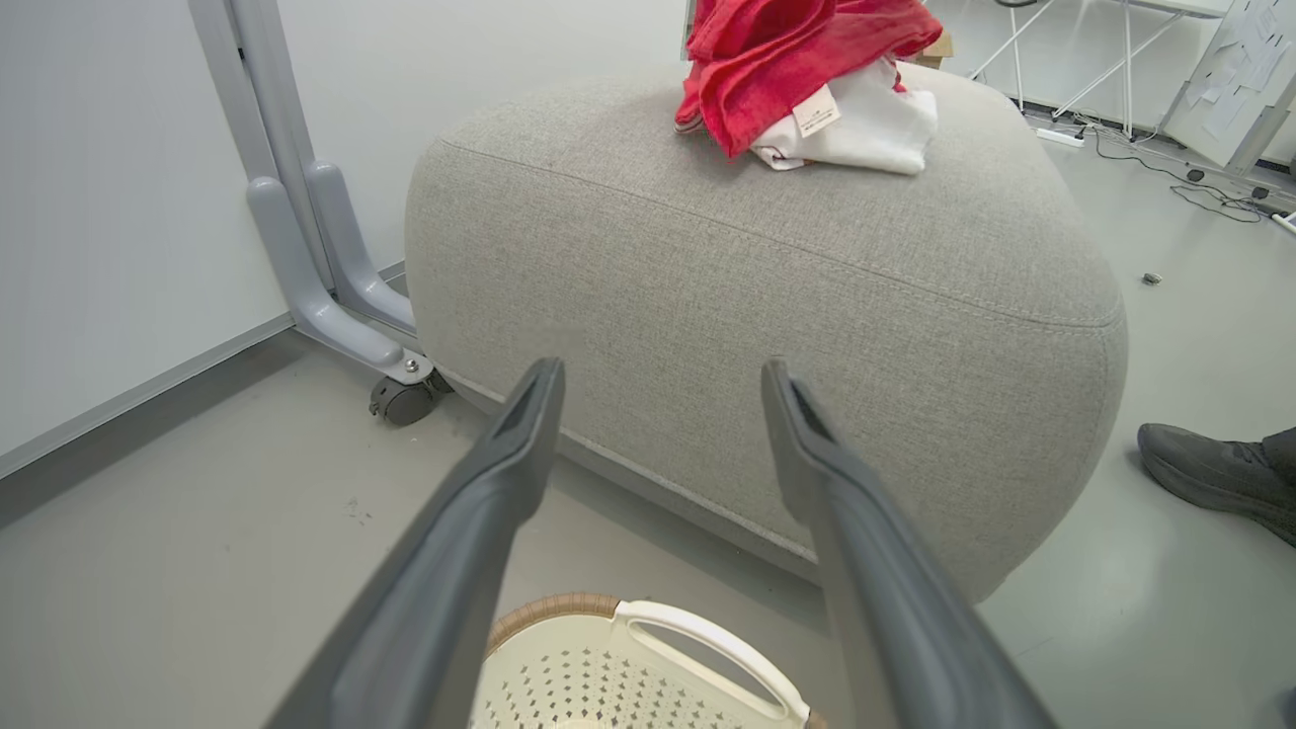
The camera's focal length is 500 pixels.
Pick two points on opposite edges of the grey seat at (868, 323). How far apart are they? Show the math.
Physical size ≈ 52.8 cm
Edges: (405, 262), (1128, 358)
Size in pixels = √((1128 - 405)² + (358 - 262)²) = 729 px
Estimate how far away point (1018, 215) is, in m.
0.316
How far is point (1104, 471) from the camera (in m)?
0.632
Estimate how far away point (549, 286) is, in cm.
36.4
